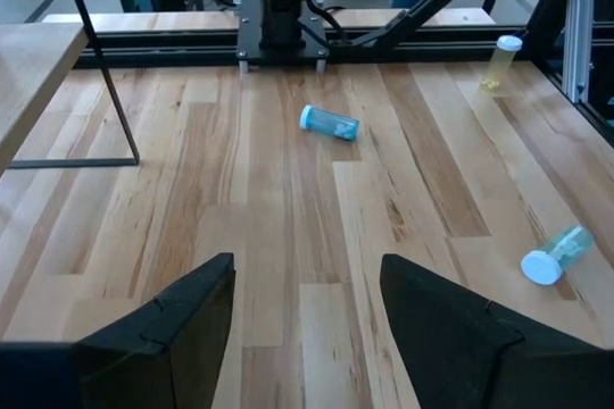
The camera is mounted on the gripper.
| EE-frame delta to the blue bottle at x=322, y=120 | 34 mm to the right, then 6 mm up, then 322 mm forward. |
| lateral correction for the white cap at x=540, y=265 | Right. |
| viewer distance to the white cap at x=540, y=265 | 287 mm. |
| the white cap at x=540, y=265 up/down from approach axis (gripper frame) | 86 mm down. |
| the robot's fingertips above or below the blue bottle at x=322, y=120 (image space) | Below. |
